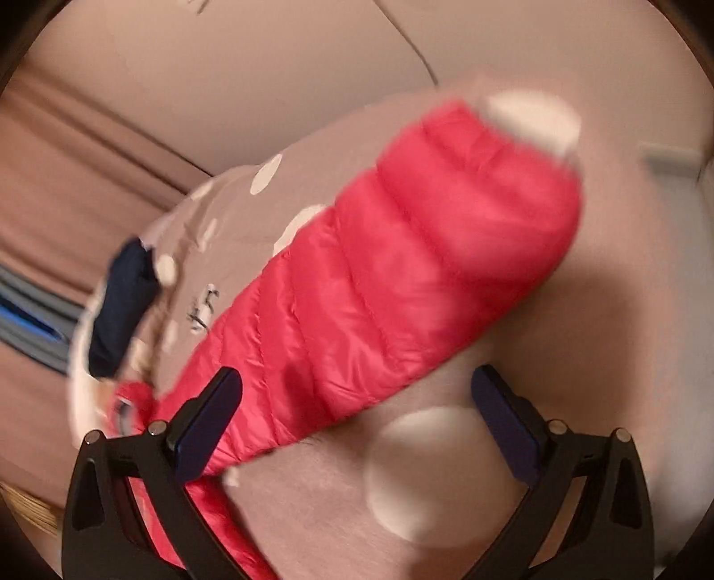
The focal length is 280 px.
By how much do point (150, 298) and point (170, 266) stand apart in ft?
0.263

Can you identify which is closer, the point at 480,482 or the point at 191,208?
the point at 480,482

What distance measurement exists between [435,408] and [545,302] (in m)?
0.069

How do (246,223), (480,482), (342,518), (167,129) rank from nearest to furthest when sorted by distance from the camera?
(480,482) → (342,518) → (246,223) → (167,129)

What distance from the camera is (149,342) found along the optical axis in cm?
43.5

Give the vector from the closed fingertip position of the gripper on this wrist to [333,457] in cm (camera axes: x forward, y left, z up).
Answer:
(0.2, 1.4, -5.4)

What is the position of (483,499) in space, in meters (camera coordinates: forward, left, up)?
(0.080, -0.053, -0.085)

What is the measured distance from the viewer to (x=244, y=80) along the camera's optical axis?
0.544 metres

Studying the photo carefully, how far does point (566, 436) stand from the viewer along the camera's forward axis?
55mm

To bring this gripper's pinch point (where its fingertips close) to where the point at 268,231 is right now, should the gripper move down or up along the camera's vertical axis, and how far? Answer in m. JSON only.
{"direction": "up", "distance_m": 0.095}

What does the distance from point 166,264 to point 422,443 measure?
0.564 metres

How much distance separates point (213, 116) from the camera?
70.0 centimetres

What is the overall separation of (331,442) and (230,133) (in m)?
1.015

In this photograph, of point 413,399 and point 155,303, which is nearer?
point 413,399

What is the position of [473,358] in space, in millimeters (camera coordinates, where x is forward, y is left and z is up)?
(113, -53, -29)

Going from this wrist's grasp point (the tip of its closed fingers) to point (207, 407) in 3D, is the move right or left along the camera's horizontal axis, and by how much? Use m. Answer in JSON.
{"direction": "left", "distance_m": 0.053}

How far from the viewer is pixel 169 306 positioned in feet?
1.432

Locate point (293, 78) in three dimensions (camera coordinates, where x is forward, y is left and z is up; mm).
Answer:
(529, 160, 548)

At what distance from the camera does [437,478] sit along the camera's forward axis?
0.097 meters

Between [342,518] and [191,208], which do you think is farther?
[191,208]

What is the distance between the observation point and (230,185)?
44.7 centimetres

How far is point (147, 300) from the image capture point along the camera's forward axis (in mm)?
439

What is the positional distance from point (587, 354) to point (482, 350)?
0.049 m

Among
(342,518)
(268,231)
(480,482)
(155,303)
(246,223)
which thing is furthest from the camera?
(155,303)

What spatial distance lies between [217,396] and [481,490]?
112 mm

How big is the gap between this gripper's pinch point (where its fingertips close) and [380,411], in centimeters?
2.6

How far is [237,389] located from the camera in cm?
10.4
